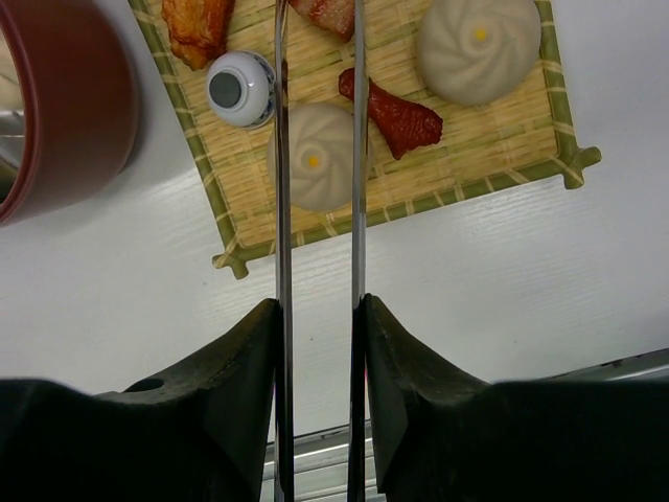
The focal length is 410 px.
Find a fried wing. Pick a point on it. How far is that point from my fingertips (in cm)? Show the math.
Where the fingertips would meet: at (322, 307), depth ≈ 14.9 cm
Fried wing: at (199, 23), depth ≈ 21.2 cm
Forward = object depth − fingertip depth = 21.2 − 14.9 = 6.3 cm
Right of the fingertips ≈ -6.6 cm
Down from the fingertips ≈ -13.9 cm
Total distance = √(forward² + right² + down²) = √(6.3² + (-6.6)² + (-13.9)²) = 16.6 cm
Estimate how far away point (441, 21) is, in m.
0.191
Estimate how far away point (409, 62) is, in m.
0.225
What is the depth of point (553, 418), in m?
0.032
